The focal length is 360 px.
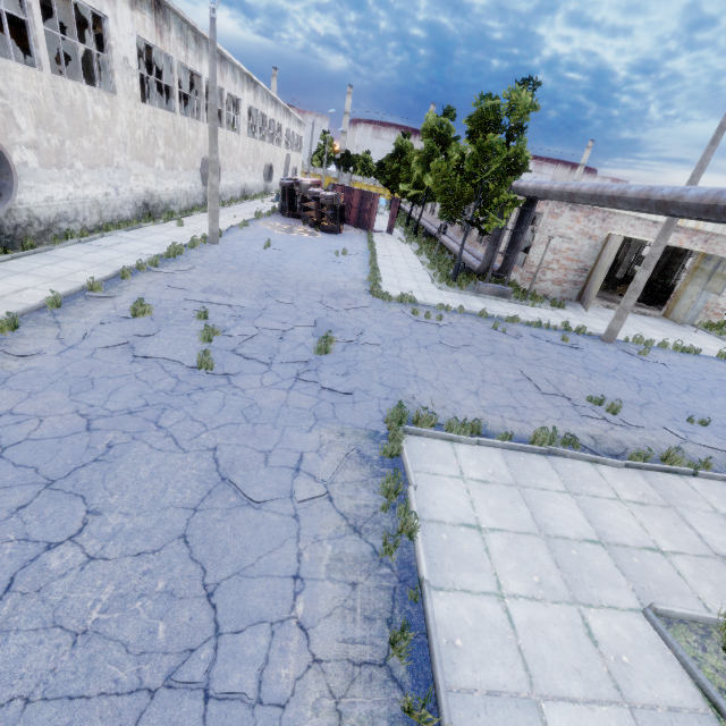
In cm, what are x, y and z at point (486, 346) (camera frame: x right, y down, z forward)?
(417, -56, 1229)

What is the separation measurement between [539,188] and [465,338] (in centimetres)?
686

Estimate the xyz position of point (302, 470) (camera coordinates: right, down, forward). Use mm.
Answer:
(-980, 1730, 5859)

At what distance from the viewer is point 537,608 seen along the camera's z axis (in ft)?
14.9

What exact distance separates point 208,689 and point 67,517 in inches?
107

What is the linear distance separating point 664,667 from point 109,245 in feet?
61.8

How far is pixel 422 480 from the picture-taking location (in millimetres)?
6148

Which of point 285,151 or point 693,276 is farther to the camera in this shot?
point 285,151

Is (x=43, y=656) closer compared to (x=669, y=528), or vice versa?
(x=43, y=656)

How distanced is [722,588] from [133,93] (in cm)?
2530

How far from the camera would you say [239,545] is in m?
4.56

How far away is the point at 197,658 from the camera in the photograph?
11.3 ft

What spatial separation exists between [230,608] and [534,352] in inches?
467

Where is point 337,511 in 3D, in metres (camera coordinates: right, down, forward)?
(-0.37, 2.15, 5.28)

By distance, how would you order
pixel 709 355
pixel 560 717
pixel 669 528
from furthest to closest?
pixel 709 355
pixel 669 528
pixel 560 717

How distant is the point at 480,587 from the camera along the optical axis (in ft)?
15.3

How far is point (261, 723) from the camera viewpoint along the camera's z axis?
317 centimetres

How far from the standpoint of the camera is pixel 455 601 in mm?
4426

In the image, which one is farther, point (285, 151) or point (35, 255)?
point (285, 151)

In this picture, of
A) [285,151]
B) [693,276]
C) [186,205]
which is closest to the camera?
[693,276]

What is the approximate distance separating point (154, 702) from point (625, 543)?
21.3ft

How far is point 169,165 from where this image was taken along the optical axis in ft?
69.1

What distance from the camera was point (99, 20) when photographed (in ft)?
58.8
